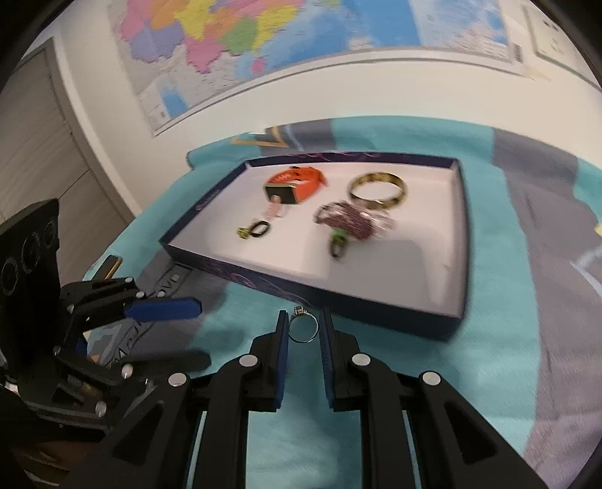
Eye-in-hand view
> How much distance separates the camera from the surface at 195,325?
7.1in
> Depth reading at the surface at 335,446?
3.7in
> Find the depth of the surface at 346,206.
7.9in
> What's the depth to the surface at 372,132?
11.9in
